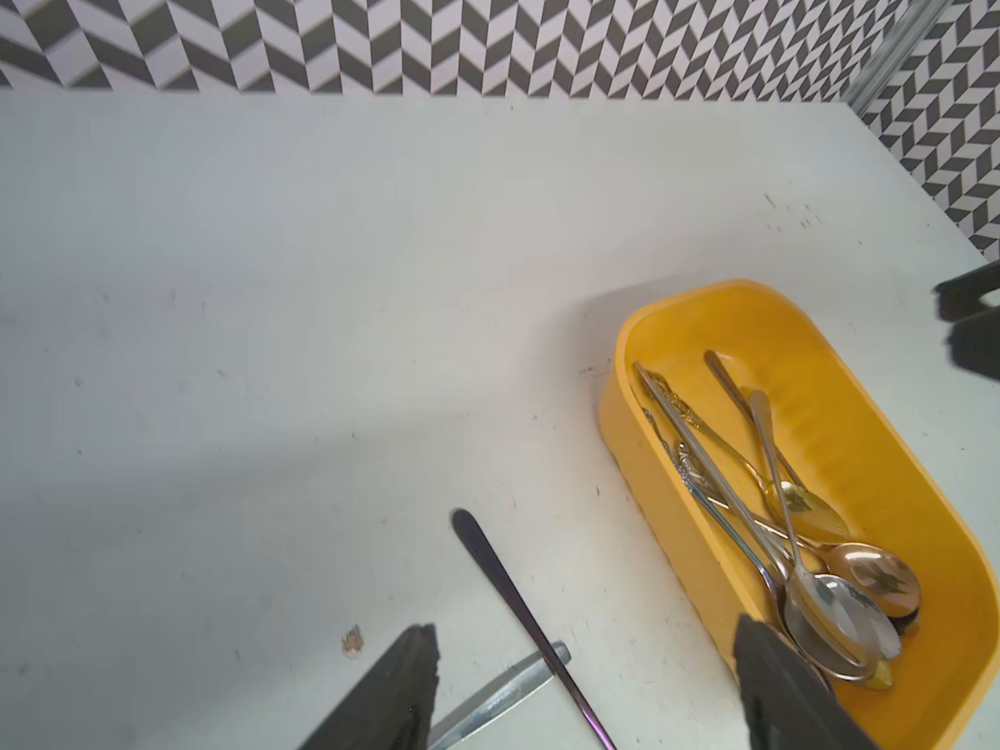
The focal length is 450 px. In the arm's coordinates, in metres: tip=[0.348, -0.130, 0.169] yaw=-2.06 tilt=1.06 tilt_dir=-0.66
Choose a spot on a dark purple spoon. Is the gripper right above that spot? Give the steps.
Dark purple spoon: at (529, 616)
Spot straight below the gripper: (476, 667)
Offset right in the image: about 0.026 m
Offset up in the image: about 0.022 m
Image right, in the arm's axes = (cos(yaw), sin(yaw)) = (cos(-2.06), sin(-2.06)) = (-0.470, -0.883)
Image up, in the arm's axes = (-sin(yaw), cos(yaw)) = (0.883, -0.470)
Move = offset right * image right + offset up * image up = 0.026 * (-0.470, -0.883) + 0.022 * (0.883, -0.470) = (0.007, -0.033) m
Target = tip + move = (0.348, -0.130) + (0.007, -0.033) = (0.355, -0.163) m
Distance to move = sqrt(0.007^2 + (-0.033)^2) = 0.034 m
Lined up (within 0.02 m)? 0.034 >= 0.02, so no
